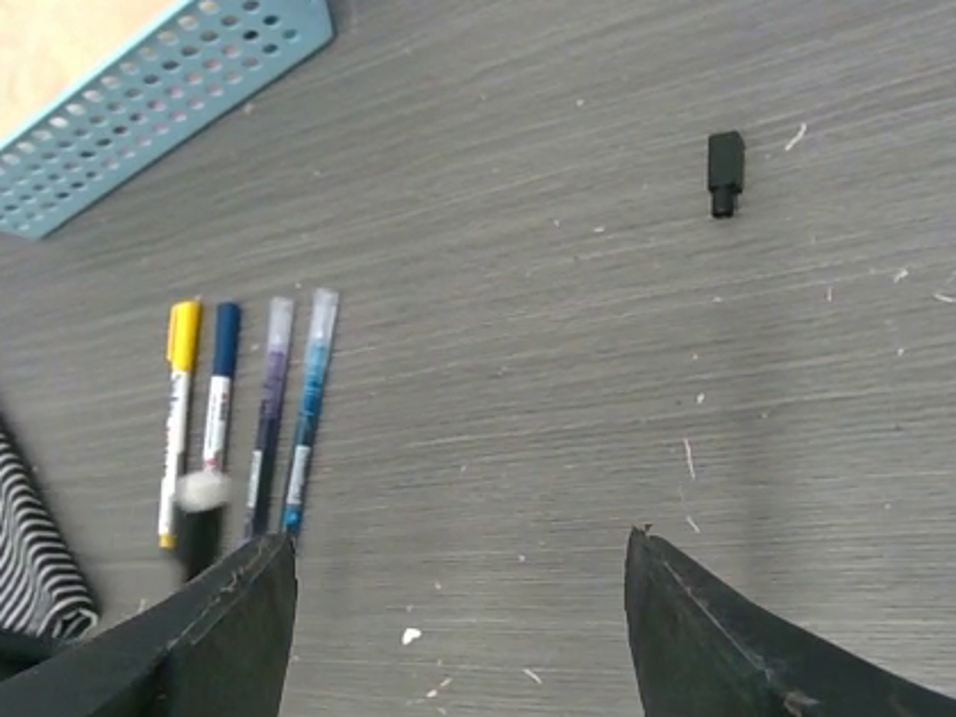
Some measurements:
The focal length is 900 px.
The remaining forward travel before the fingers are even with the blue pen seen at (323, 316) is 262 millimeters.
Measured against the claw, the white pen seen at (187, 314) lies left.
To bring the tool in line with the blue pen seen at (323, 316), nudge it left.
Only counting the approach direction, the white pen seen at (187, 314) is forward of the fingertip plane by 298 millimeters.
